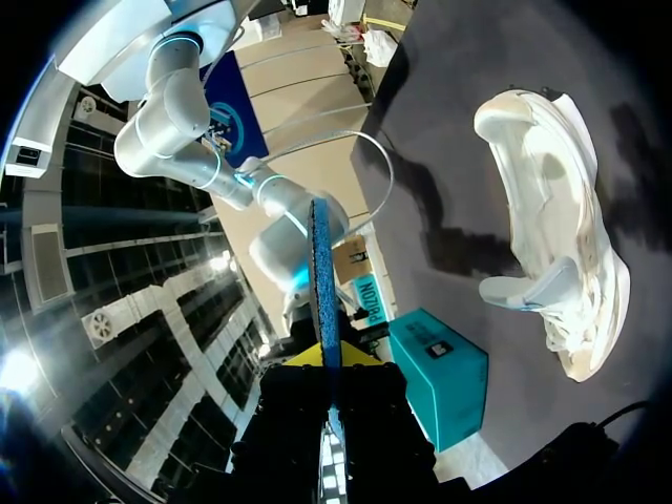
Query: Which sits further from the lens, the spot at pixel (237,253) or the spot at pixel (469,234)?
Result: the spot at pixel (237,253)
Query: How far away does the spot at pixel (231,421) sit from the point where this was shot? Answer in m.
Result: 4.70 m
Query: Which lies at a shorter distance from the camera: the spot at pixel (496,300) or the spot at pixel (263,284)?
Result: the spot at pixel (496,300)
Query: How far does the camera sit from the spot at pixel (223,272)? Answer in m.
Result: 6.88 m
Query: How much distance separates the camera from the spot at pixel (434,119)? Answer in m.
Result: 0.30 m
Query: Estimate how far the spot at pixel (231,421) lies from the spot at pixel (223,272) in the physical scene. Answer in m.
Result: 4.91 m
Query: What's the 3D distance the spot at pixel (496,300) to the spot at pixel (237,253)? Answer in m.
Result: 2.32 m
